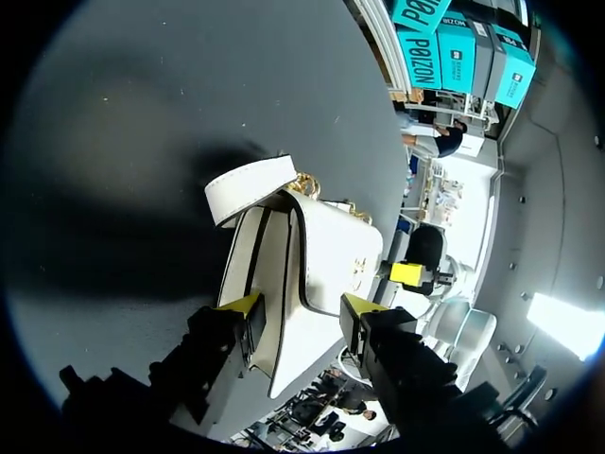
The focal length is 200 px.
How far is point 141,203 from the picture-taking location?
73mm

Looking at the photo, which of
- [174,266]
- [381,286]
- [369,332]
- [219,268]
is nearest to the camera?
[369,332]

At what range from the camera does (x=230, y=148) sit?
107 mm

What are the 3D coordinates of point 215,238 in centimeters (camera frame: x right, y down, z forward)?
(-5.3, 0.8, 11.5)

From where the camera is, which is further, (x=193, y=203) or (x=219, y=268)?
(x=219, y=268)

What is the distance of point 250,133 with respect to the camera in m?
0.116

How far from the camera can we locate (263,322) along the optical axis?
0.099 metres

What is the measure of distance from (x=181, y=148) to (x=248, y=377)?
228 millimetres

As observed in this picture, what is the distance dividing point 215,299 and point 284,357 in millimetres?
61

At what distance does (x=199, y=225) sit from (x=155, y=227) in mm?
28

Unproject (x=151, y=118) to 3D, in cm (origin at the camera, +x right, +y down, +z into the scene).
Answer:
(-7.1, -5.1, 6.5)

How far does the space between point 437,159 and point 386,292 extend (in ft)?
13.978

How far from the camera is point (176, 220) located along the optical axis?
91mm

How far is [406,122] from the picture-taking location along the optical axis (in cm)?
281.9

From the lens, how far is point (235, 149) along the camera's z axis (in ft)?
0.364

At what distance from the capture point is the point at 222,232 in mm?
119

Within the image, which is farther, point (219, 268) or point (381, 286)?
point (381, 286)

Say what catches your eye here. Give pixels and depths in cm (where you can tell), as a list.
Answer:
- bag (321,255): 11.0 cm
- gold chain (304,181)
- white strap (247,186): 8.7 cm
